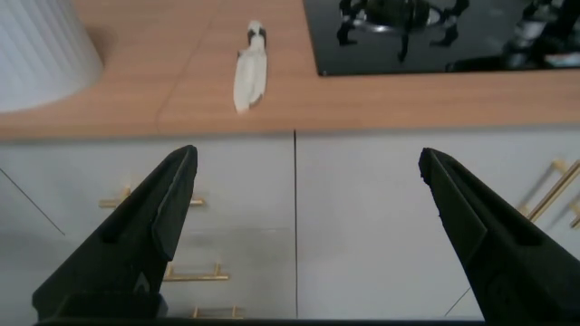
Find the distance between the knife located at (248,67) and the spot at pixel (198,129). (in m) 0.124
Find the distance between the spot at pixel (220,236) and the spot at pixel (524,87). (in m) 0.508
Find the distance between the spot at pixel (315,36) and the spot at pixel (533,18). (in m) 0.317
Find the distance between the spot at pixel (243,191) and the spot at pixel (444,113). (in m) 0.283
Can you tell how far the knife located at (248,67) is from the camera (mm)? 408
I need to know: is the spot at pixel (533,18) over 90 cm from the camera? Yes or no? no
